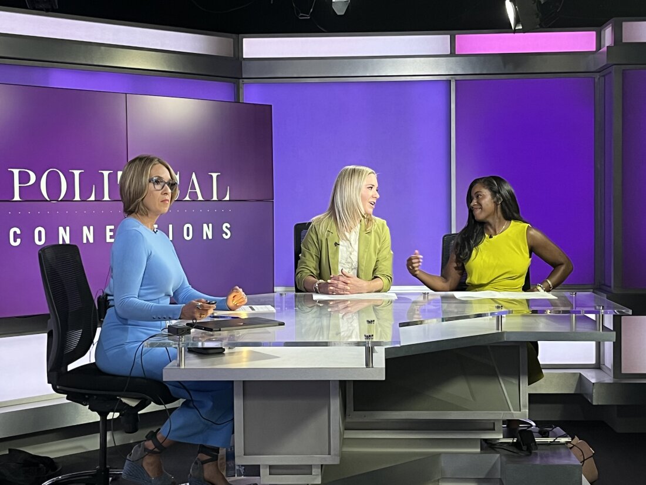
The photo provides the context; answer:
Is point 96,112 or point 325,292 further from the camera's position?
point 96,112

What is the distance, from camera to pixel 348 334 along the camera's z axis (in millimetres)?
2447

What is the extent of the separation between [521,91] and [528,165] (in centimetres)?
48

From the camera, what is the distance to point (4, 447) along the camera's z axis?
4.28 metres

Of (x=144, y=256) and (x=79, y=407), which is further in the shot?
(x=79, y=407)

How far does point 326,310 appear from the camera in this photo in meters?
3.07

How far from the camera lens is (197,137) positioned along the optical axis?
4.82m

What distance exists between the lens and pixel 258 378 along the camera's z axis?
2232 millimetres

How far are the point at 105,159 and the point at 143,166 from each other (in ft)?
4.43

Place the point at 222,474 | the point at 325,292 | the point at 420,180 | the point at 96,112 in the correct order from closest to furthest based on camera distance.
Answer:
the point at 222,474 < the point at 325,292 < the point at 96,112 < the point at 420,180

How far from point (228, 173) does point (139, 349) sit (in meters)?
2.00

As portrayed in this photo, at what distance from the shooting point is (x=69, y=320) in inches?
135

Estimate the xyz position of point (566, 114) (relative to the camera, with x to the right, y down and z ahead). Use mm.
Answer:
(1570, -826, 5172)

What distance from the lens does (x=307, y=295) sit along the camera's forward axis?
3621 mm

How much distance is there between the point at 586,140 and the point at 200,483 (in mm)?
3485

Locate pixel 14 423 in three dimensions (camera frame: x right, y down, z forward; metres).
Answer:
(-1.60, 0.94, 4.16)

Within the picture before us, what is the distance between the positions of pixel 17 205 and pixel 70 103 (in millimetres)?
625

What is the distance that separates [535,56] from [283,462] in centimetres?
364

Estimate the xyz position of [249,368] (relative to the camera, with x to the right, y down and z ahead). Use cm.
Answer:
(-21, 35, 224)

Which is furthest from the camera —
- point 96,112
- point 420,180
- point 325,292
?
point 420,180

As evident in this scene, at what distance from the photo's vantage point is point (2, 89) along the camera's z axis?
411 centimetres

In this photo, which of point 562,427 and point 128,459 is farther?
point 562,427

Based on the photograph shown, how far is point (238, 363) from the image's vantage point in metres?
2.30
